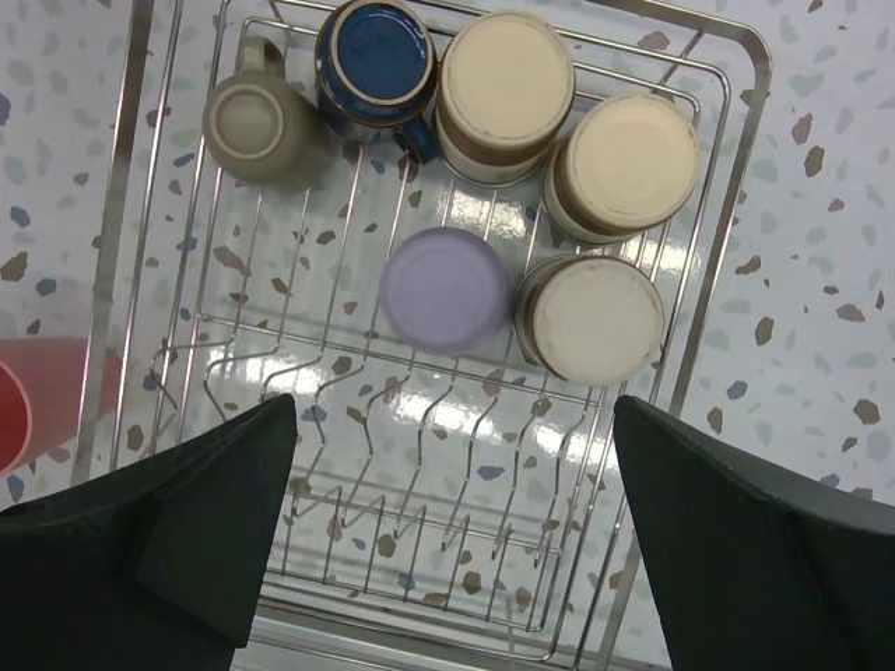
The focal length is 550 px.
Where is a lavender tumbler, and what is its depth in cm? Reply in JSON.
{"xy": [445, 283], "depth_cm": 25.1}
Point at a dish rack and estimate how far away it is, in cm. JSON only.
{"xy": [455, 524], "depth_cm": 40.9}
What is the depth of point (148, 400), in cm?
40.1
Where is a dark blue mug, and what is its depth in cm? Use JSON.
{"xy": [378, 59], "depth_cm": 26.8}
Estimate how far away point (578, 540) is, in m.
0.41
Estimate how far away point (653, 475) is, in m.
0.12
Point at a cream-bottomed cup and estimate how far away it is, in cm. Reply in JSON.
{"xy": [508, 70], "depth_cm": 26.2}
